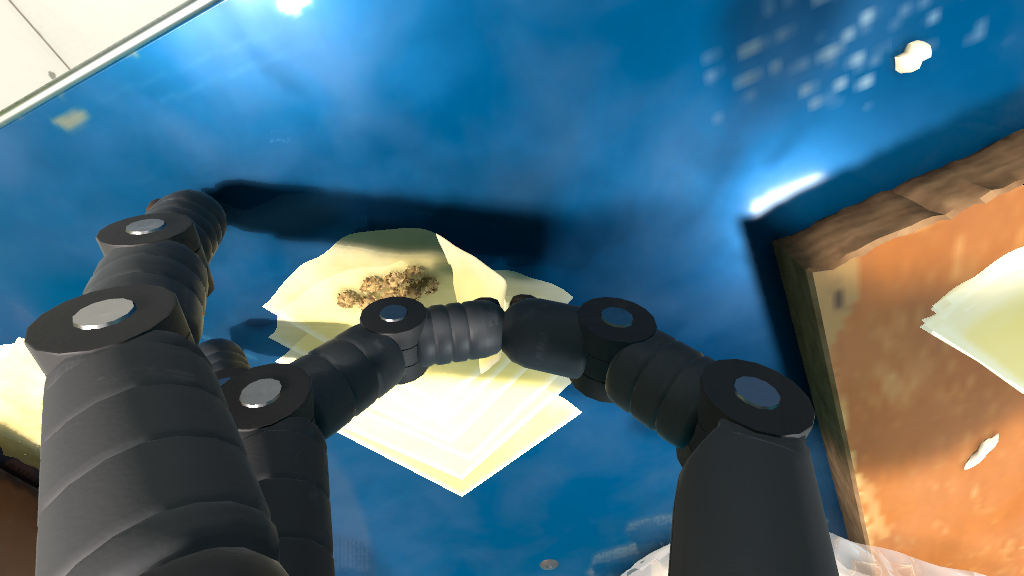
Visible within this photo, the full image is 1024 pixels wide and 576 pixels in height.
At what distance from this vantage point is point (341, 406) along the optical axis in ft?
0.303

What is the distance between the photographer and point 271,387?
0.282 ft

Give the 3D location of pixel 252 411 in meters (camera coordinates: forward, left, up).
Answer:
(0.081, 0.047, -0.022)

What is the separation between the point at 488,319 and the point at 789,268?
0.093 m

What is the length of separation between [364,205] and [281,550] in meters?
0.090

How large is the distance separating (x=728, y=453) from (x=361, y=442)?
0.145 metres

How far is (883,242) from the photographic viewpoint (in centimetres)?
12.0

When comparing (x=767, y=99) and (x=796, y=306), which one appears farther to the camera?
(x=796, y=306)

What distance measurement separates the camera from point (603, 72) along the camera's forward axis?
11.3 centimetres

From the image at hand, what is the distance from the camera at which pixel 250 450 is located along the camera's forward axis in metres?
0.074

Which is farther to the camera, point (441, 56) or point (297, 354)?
point (297, 354)

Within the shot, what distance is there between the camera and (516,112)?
11.7 cm

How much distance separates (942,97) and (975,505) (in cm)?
17.6

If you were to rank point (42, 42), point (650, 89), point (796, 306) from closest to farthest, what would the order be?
point (650, 89)
point (796, 306)
point (42, 42)

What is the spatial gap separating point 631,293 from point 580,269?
2.0 cm

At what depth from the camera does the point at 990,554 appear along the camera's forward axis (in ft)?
0.693

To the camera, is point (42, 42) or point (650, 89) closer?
point (650, 89)

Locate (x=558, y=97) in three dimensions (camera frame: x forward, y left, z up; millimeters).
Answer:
(116, -12, 49)

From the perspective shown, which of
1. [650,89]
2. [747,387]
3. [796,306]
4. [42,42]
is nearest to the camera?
[747,387]

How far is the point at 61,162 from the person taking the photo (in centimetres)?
11.8

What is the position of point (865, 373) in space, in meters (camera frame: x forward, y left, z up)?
(0.145, -0.113, -0.027)

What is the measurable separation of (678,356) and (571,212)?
54mm

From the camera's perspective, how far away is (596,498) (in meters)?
0.207
